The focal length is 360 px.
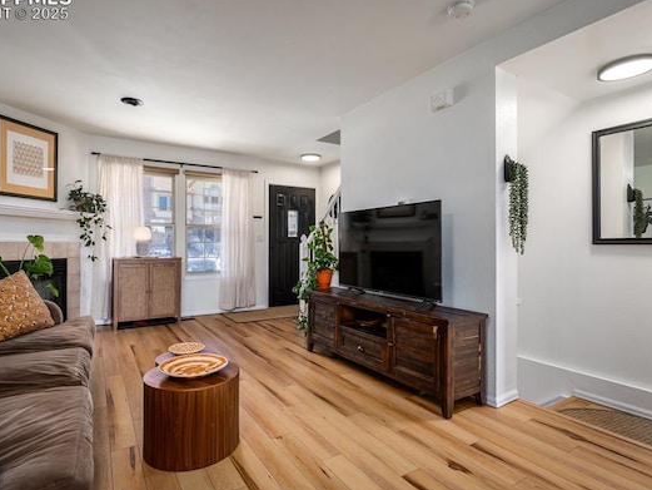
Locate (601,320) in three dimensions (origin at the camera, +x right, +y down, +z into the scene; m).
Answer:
(2.26, 0.62, 3.00)

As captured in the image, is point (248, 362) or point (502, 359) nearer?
point (502, 359)

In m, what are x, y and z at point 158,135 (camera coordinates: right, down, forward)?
(-2.19, -1.42, 4.55)

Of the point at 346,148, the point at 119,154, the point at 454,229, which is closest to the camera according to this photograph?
the point at 454,229

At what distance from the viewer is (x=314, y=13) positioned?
2.15m

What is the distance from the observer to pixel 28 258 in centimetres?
375

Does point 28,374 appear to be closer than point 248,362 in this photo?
Yes

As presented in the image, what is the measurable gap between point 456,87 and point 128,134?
13.1 ft

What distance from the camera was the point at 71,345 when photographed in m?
2.22

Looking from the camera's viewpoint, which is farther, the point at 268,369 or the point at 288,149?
the point at 288,149

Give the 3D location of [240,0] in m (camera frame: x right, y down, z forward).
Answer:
(-0.49, -1.41, 2.02)

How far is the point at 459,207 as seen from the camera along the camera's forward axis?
268 cm

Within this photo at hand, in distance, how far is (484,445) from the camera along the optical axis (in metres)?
1.96

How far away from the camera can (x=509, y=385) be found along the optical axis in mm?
2537

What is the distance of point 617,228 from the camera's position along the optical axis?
2884 mm

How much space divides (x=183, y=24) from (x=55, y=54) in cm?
113

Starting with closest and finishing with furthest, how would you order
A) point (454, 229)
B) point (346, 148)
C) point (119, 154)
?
point (454, 229) → point (346, 148) → point (119, 154)

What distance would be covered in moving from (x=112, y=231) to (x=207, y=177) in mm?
1539

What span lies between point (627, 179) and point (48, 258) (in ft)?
17.4

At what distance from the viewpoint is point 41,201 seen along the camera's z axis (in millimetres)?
3925

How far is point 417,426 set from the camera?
2159 mm

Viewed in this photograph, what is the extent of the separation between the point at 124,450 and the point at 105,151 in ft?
13.3

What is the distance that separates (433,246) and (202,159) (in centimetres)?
399
